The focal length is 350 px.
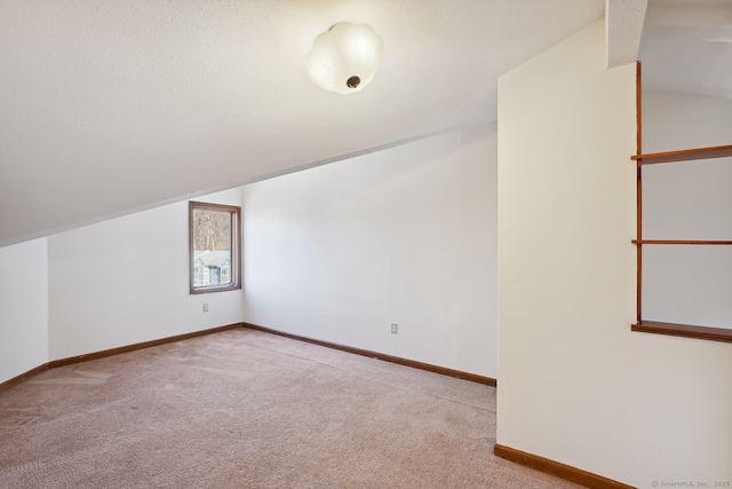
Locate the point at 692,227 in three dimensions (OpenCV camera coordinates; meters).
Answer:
(2.50, -0.13, 2.68)

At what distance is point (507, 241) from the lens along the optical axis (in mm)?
2232

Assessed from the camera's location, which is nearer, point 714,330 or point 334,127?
point 714,330

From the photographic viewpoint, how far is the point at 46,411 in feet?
9.31

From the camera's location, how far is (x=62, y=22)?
1.19m

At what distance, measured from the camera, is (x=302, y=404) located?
2.96 metres

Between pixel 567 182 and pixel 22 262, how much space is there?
4.84 meters

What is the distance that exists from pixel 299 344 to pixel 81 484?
2.86 metres

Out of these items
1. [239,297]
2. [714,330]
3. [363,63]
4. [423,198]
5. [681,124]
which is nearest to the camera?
[363,63]

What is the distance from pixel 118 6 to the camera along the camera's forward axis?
1.20m

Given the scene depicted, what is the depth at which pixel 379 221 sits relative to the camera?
415 cm

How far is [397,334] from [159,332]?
3.22 meters

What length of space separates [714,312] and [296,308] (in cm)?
432

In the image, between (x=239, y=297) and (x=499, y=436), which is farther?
(x=239, y=297)

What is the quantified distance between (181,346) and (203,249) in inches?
58.6

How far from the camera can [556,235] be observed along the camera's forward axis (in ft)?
6.73

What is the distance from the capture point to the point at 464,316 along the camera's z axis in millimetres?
3504

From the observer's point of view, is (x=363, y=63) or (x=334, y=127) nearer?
(x=363, y=63)

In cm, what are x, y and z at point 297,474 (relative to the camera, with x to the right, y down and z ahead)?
(-40, 135, 207)

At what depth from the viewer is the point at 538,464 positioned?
6.83ft

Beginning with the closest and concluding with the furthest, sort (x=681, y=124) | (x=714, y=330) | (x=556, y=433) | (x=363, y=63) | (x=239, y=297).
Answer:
(x=363, y=63), (x=714, y=330), (x=556, y=433), (x=681, y=124), (x=239, y=297)

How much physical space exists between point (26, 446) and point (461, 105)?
381cm

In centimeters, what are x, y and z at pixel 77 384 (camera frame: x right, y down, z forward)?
(-279, 135, 339)
